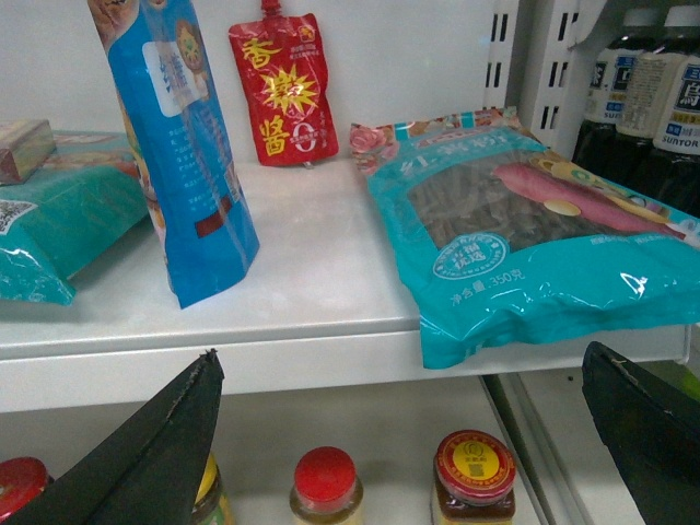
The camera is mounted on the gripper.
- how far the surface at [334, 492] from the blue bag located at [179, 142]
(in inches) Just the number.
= 11.7
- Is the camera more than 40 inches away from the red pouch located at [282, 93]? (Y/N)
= N
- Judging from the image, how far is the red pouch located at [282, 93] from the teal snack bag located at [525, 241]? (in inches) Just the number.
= 13.4
